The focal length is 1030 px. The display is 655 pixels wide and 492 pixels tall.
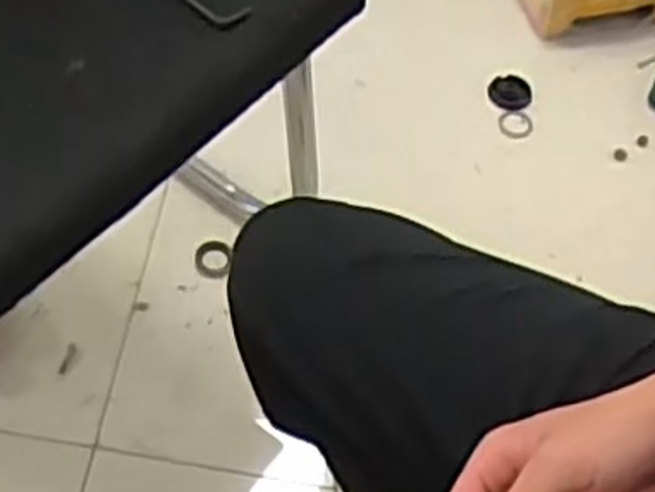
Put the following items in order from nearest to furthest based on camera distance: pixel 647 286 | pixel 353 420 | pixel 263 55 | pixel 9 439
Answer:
pixel 353 420 → pixel 263 55 → pixel 9 439 → pixel 647 286

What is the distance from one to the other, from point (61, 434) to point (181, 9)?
1.595ft

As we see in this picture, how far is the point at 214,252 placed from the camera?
1.14 metres

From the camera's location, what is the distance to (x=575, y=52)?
1364mm

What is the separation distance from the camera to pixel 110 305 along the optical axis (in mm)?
1100

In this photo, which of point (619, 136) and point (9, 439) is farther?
point (619, 136)

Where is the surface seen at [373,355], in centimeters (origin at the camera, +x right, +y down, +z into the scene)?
(2.4, 5.6, 53.9)

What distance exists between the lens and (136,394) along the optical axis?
3.395 feet

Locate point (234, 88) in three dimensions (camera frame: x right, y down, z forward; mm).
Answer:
(-64, -109, 708)

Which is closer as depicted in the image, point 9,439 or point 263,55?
point 263,55

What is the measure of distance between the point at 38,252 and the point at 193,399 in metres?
0.46

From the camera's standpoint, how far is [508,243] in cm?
123.0

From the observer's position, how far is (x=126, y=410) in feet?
3.35

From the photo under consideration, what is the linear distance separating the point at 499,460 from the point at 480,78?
0.92 m

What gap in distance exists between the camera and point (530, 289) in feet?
1.79

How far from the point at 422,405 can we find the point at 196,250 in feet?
2.11

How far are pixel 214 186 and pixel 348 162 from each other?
178 millimetres

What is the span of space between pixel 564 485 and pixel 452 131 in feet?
2.90

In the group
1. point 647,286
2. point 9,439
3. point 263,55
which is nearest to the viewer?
point 263,55

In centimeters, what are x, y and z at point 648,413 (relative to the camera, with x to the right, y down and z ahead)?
(13.8, 7.2, 45.4)

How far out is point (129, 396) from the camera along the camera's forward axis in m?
1.03

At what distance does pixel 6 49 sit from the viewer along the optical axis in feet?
2.18
